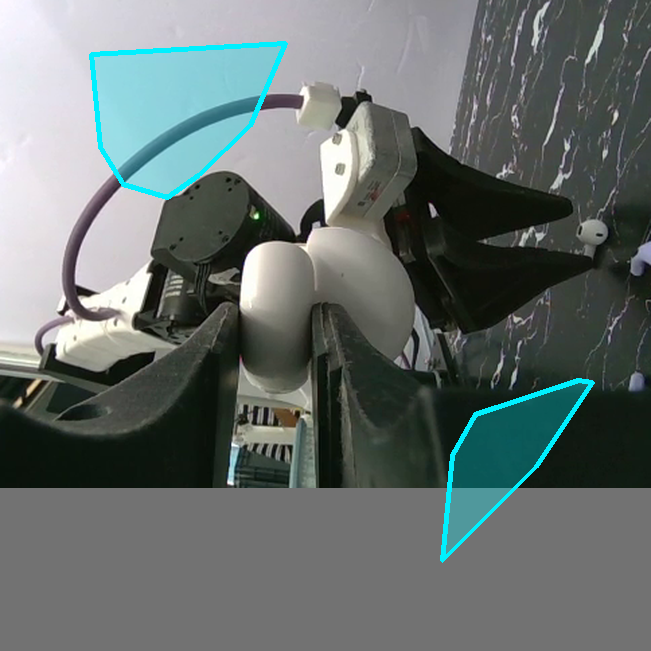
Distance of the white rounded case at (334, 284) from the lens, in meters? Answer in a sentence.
The depth is 0.153 m.

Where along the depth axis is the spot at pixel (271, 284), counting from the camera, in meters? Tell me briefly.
Roughly 0.139 m from the viewpoint.

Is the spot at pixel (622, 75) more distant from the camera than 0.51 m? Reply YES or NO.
NO

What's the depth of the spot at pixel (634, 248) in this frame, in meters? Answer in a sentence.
The camera is 0.290 m from the spot at pixel (634, 248).

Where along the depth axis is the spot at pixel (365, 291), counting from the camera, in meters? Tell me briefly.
0.154 m or so.

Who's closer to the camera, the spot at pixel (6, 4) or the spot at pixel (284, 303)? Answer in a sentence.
That's the spot at pixel (284, 303).

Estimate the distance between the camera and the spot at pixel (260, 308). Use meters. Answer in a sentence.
I'd say 0.137 m.

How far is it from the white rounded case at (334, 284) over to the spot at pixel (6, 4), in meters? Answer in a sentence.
That's roughly 0.832 m.

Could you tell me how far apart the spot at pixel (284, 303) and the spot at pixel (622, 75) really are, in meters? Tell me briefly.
Around 0.290 m, point to point.

